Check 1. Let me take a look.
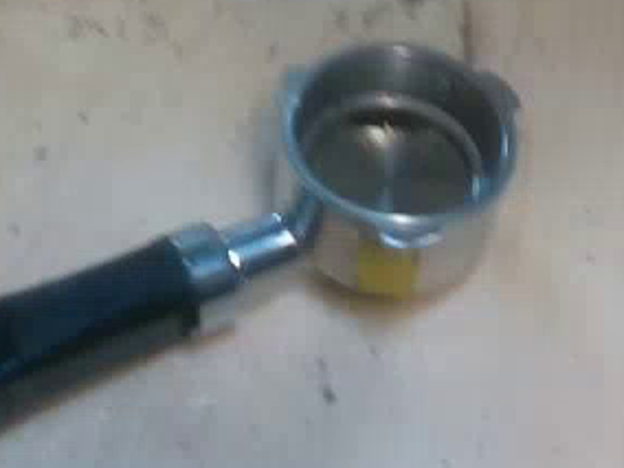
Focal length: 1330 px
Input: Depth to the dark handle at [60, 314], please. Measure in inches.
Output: ~12.3 inches
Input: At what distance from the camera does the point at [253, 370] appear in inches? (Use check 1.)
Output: ~13.1 inches
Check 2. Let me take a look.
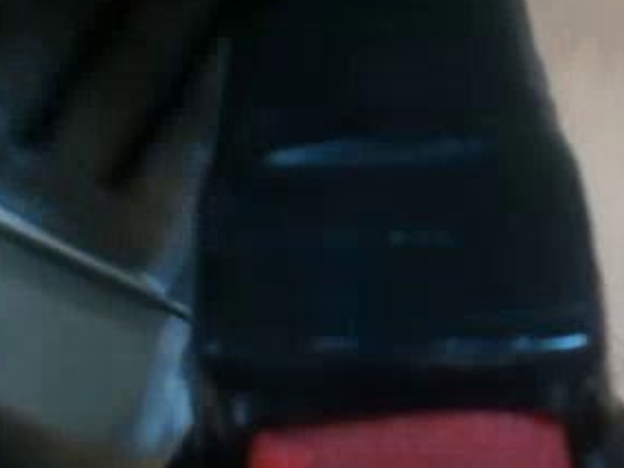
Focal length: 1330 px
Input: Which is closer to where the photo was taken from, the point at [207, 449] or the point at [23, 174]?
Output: the point at [207, 449]
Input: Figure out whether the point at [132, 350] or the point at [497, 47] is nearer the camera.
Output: the point at [497, 47]
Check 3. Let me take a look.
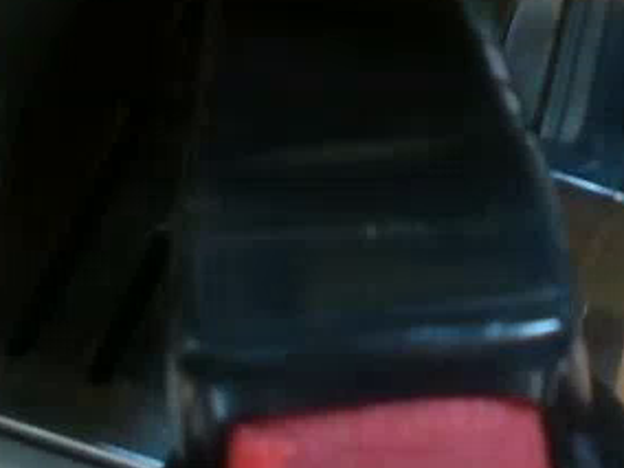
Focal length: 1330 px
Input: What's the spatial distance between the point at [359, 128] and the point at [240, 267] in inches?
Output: ~0.6 inches
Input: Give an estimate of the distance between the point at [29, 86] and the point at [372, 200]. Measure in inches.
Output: ~7.4 inches
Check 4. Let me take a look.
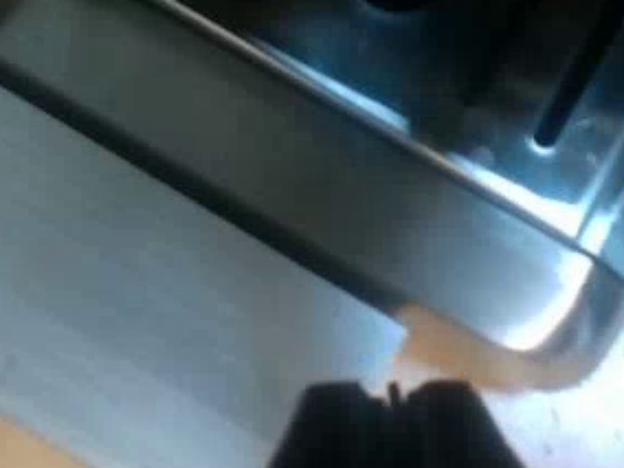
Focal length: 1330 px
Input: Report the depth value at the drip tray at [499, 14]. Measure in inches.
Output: ~9.8 inches
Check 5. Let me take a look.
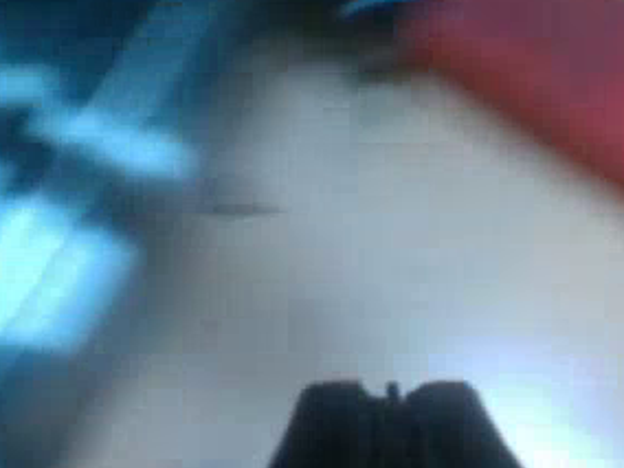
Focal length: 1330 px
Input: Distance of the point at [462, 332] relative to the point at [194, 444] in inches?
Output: ~2.8 inches
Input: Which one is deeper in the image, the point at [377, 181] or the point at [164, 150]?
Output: the point at [377, 181]
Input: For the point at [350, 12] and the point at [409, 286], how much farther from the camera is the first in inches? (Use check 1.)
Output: ~2.3 inches
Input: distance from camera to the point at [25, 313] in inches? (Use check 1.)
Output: ~12.2 inches
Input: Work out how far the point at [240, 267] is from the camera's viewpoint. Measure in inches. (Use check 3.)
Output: ~3.6 inches
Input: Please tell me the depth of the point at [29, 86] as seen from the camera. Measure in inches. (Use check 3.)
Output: ~10.7 inches
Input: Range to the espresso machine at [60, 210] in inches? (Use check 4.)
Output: ~9.6 inches
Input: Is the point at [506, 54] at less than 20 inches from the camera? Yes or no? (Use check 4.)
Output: yes
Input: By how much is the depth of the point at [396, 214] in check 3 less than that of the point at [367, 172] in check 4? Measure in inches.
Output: 5.9 inches
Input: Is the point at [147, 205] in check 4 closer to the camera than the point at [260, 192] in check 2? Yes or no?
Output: no
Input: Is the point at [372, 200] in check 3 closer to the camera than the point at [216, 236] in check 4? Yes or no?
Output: yes
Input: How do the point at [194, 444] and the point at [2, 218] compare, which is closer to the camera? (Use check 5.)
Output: the point at [2, 218]
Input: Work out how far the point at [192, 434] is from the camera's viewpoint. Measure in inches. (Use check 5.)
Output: ~13.0 inches
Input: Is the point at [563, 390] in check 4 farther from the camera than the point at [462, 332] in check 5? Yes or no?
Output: no
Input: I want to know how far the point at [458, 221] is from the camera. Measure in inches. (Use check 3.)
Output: ~3.8 inches
